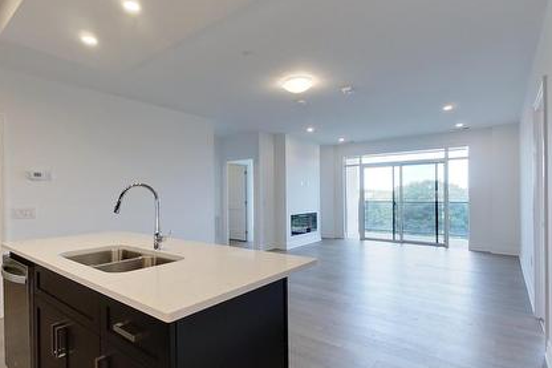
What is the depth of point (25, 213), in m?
3.41
